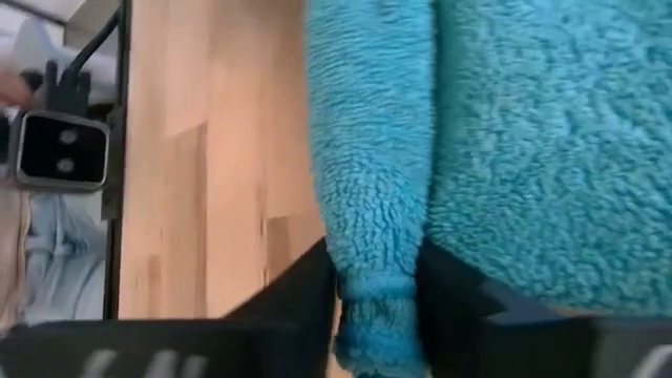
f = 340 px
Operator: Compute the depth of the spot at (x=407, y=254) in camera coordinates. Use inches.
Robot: 3.2
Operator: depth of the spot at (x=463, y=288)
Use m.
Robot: 0.069
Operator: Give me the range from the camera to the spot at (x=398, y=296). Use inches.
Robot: 3.1
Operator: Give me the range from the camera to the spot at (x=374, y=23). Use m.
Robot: 0.087
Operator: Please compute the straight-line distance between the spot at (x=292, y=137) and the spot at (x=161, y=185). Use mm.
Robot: 94
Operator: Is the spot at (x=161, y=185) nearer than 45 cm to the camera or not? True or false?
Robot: true
